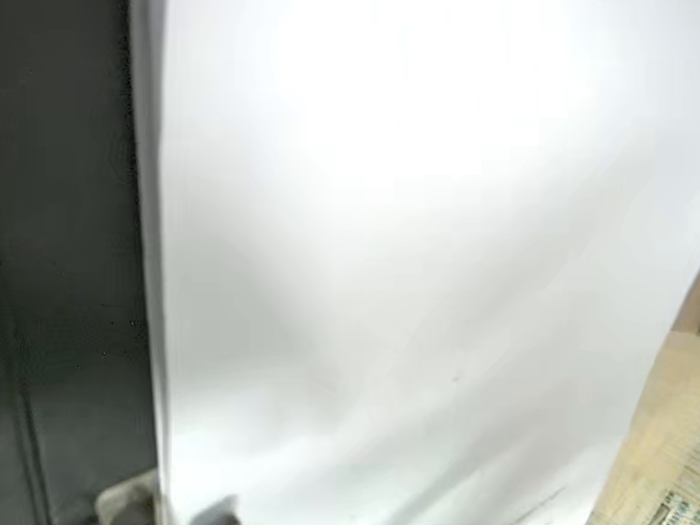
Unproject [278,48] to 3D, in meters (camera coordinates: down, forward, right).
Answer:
(-0.023, 0.072, -0.009)

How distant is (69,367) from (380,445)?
7.8 centimetres

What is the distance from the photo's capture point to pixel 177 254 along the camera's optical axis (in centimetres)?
7.4

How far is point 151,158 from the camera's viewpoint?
2.65 inches

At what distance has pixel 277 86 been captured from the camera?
0.074m

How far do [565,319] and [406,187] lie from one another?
9.6 centimetres

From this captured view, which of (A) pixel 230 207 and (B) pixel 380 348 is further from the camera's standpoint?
(B) pixel 380 348

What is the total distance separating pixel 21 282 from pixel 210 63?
3.1 cm

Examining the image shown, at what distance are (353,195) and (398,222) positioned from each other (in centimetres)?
1.3

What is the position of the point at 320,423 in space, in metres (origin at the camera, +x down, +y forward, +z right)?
(0.028, 0.113, -0.006)

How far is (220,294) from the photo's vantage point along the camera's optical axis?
8.2cm

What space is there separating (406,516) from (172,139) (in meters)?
0.126

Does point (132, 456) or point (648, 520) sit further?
point (648, 520)

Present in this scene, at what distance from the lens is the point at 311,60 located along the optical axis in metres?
0.075

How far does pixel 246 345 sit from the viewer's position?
0.090 m

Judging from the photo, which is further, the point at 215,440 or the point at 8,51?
the point at 215,440

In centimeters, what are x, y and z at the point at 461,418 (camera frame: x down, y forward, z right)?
(3.7, 15.6, 2.6)

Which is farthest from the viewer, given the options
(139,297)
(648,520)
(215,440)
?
(648,520)

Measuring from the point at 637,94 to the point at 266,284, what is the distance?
91mm

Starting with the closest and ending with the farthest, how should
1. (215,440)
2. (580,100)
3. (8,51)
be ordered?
(8,51)
(215,440)
(580,100)

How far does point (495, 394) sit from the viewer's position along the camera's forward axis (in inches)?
6.48

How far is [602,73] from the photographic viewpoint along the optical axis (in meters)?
0.123

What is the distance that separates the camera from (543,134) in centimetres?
11.7
